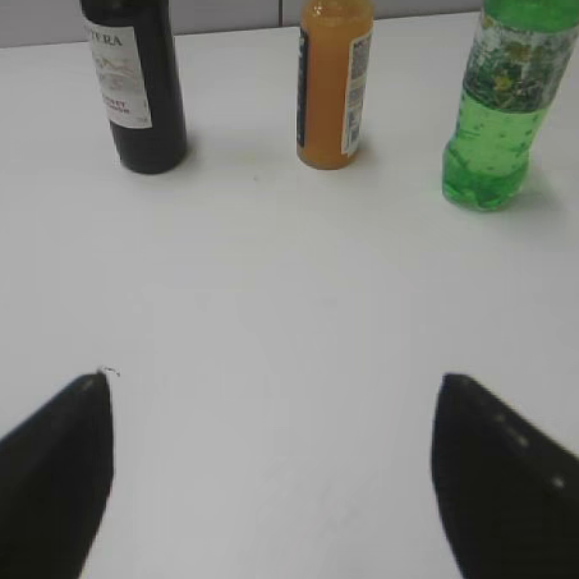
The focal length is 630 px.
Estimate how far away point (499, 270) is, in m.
0.433
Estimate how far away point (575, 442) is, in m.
0.345
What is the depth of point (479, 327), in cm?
40.0
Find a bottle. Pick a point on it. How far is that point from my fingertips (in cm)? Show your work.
Where the fingertips would meet: at (271, 423), depth ≈ 12.0 cm
Bottle: at (538, 4), depth ≈ 34.3 cm
Forward = object depth - fingertip depth = 34.3 - 12.0 = 22.3 cm
Right of the fingertips ≈ 14.9 cm
Down from the fingertips ≈ -16.7 cm
Straight-line distance = √(forward² + right² + down²) = √(22.3² + 14.9² + (-16.7)²) = 31.6 cm
